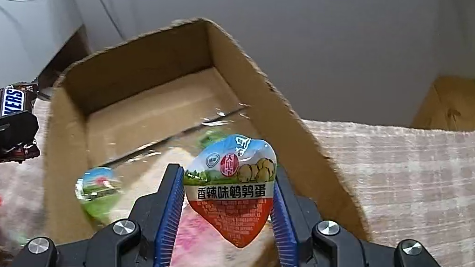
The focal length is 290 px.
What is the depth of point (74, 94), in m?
0.266
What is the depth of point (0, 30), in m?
0.468
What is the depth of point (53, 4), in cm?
61.3
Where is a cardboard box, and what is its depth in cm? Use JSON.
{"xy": [136, 93], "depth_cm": 30.0}
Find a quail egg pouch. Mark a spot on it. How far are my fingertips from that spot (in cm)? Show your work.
Where the fingertips would meet: at (224, 179), depth ≈ 12.9 cm
Quail egg pouch: at (229, 181), depth ≈ 11.1 cm
Ahead = object depth - fingertip depth = 11.1 - 12.9 = -1.8 cm
Right of the fingertips ≈ 0.2 cm
Down from the fingertips ≈ -0.4 cm
Straight-line distance = √(ahead² + right² + down²) = √((-1.8)² + 0.2² + (-0.4)²) = 1.9 cm
